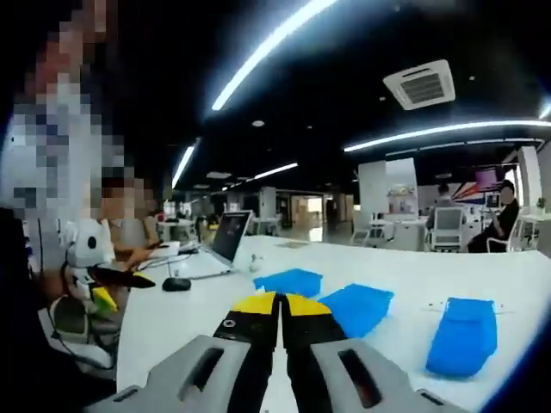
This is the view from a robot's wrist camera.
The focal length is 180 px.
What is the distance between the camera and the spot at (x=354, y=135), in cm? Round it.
336 centimeters
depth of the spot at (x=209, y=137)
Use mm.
3534 millimeters
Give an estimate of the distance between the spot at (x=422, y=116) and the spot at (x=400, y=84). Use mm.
1175 millimeters
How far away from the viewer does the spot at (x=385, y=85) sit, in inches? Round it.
67 inches
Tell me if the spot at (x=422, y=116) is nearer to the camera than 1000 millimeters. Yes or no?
no
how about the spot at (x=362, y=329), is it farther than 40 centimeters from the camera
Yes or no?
no
